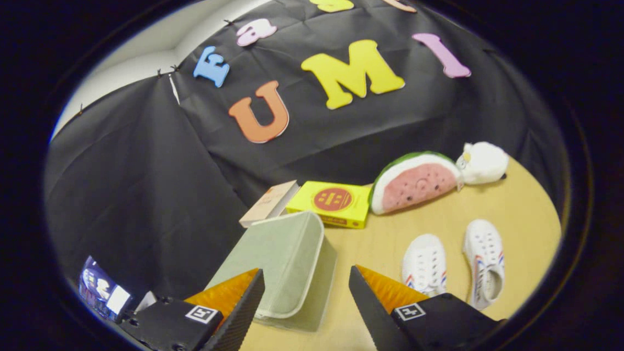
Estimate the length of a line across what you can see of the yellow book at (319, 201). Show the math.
Real size ≈ 24.2 cm
Endpoints: (292, 197), (368, 208)
Size in the image = √((368 − 292)² + (208 − 197)²) = 77 px
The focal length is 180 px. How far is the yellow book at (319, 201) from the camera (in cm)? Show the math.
Distance = focal length × real size / size in the image = 180 × 24.2 / 77 = 56.6 cm
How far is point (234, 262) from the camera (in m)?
0.331
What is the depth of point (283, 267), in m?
0.256
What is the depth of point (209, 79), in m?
0.670
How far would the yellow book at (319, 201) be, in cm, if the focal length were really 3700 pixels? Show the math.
Distance = focal length × real size / size in the image = 3700 × 24.2 / 77 = 1162.9 cm
